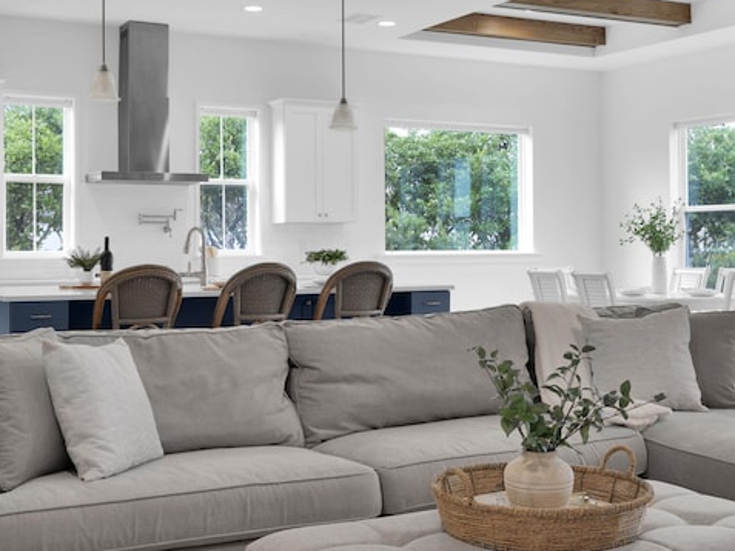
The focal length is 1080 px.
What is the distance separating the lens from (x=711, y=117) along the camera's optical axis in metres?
9.28

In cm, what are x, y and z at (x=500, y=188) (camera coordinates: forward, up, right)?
(1028, 83, 127)

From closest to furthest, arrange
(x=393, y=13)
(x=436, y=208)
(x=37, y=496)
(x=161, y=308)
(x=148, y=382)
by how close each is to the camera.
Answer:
(x=37, y=496)
(x=148, y=382)
(x=161, y=308)
(x=393, y=13)
(x=436, y=208)

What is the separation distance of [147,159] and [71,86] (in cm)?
81

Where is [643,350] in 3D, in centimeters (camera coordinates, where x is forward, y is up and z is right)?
(404, -28, 103)

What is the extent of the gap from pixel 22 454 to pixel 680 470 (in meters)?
2.07

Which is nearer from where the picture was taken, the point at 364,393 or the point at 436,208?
the point at 364,393

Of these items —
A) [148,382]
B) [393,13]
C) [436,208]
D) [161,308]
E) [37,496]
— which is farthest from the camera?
[436,208]

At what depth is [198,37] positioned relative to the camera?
338 inches

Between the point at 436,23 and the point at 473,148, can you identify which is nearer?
the point at 436,23

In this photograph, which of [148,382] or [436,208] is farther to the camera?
[436,208]

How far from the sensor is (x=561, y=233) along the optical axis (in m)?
10.4

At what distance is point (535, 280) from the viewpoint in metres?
7.69

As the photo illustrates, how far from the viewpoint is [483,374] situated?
3.92 meters

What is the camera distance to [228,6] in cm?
758

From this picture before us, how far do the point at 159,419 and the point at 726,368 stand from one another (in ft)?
7.20

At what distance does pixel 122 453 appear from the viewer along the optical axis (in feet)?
9.74

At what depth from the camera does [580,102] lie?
10.4 m

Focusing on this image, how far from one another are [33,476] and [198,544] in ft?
1.66

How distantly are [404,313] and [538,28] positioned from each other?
11.5ft

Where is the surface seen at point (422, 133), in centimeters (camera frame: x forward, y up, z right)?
(978, 130, 50)

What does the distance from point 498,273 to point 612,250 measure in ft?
4.00

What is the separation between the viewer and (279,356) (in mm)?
3605
